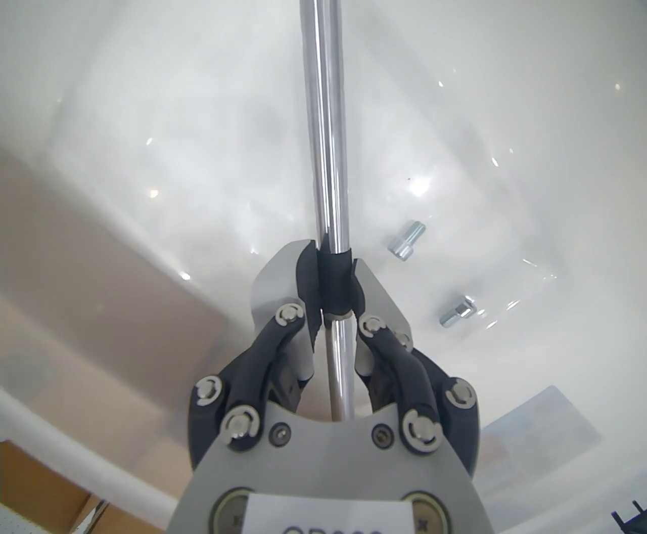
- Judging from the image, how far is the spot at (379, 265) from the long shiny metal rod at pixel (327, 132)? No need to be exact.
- 8 cm
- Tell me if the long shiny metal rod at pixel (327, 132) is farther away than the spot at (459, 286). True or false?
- False
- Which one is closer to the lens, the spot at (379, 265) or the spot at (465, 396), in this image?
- The spot at (465, 396)
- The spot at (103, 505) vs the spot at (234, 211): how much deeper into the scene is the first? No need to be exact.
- 10 cm
